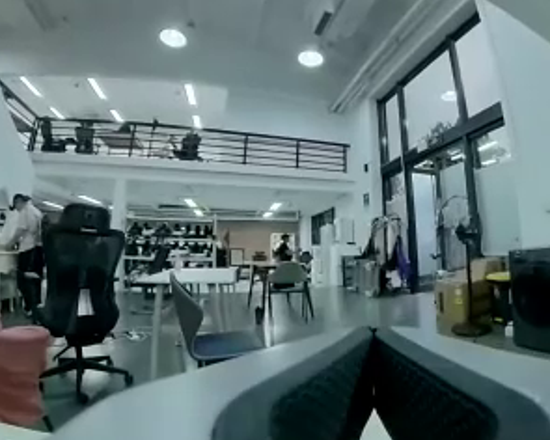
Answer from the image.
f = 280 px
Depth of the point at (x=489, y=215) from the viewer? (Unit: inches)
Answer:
118.6
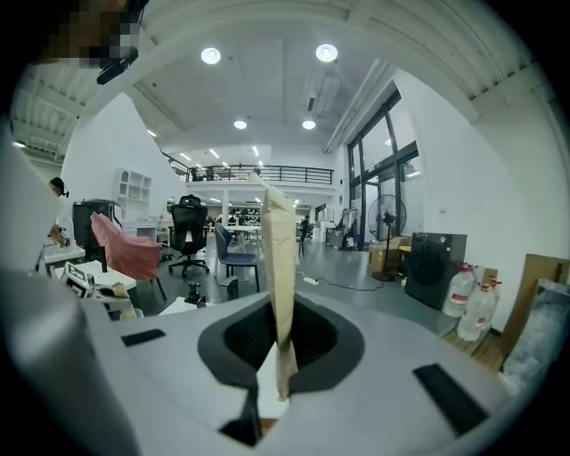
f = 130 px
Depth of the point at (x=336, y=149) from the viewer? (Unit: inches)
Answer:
219.0
